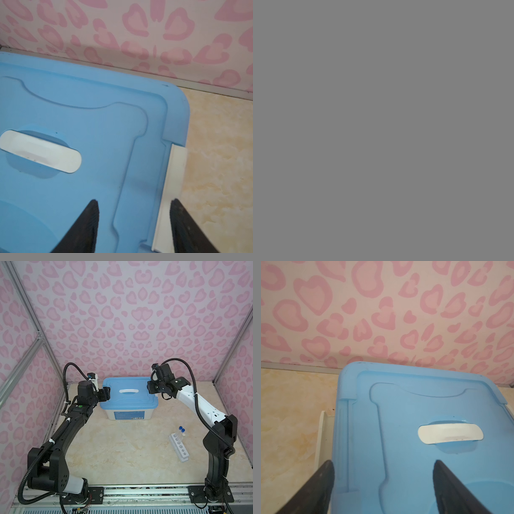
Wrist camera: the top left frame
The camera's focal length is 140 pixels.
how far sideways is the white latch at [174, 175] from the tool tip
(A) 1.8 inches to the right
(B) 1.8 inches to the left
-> A
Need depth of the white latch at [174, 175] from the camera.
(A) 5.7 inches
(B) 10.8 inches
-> A
